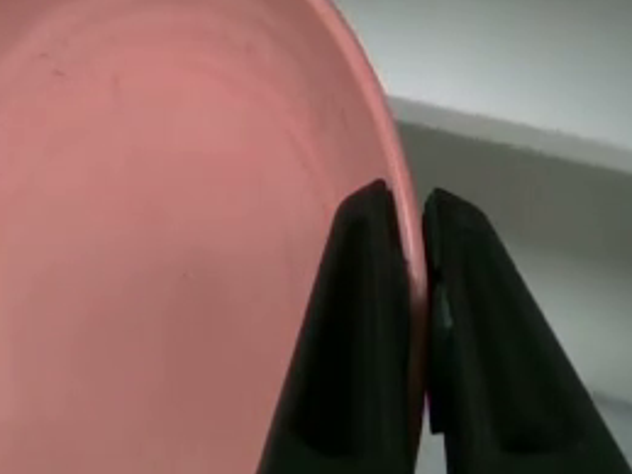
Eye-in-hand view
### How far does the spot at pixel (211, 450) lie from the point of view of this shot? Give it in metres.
The spot at pixel (211, 450) sits about 0.156 metres away.

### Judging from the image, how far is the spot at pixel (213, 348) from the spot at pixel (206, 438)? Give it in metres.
Best guess: 0.018 metres.

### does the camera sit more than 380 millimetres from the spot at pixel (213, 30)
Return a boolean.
False

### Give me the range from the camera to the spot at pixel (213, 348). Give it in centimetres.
Roughly 15.8 centimetres.

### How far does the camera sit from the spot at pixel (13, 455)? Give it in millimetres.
It's roughly 183 millimetres from the lens.

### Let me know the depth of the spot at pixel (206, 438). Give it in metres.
The spot at pixel (206, 438) sits about 0.157 metres away.

